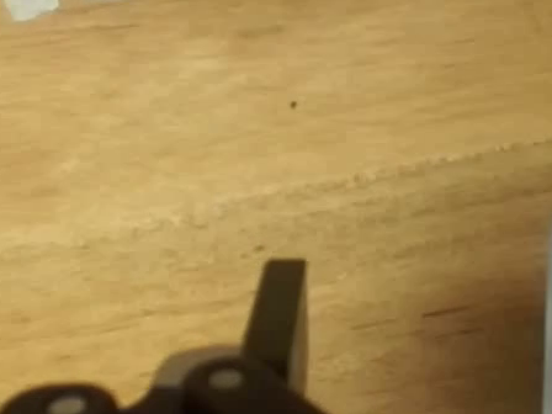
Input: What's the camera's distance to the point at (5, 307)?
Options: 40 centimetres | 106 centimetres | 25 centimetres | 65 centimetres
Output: 25 centimetres
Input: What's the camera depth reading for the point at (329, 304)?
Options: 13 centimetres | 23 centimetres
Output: 23 centimetres
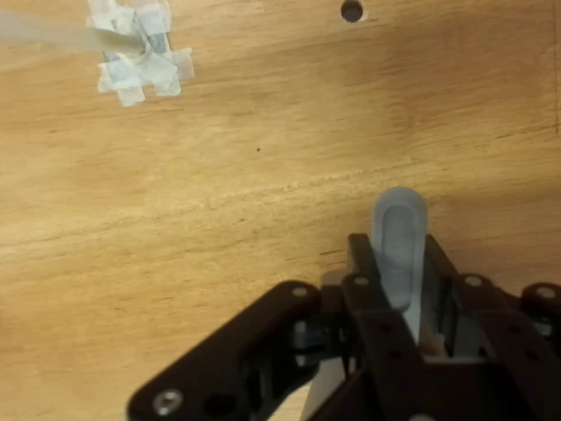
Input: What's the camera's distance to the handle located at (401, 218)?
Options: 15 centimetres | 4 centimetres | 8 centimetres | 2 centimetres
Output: 15 centimetres
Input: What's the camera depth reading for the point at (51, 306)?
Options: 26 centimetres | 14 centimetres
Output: 26 centimetres
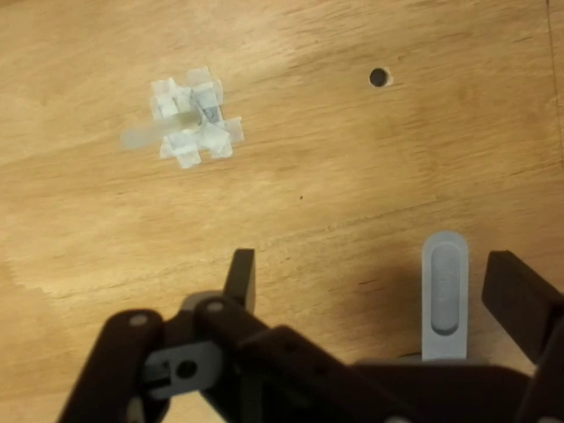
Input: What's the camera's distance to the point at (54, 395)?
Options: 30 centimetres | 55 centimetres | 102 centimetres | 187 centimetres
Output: 30 centimetres
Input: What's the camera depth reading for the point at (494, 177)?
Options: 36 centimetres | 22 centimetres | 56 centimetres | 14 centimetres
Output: 22 centimetres
